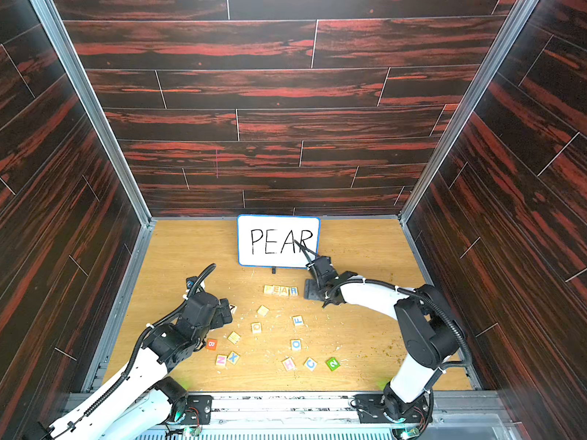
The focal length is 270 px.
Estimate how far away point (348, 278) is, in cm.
68.7
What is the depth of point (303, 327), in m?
0.902
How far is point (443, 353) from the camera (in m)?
0.469
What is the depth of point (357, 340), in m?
0.873
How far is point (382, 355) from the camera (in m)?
0.848
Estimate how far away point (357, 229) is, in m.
1.174
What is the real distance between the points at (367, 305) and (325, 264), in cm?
18.2
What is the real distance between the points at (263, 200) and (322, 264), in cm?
49.7
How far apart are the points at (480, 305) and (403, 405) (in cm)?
41.8
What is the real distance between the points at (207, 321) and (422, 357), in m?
0.435
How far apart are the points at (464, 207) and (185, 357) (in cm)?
94.9
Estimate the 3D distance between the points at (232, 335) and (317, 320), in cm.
29.0
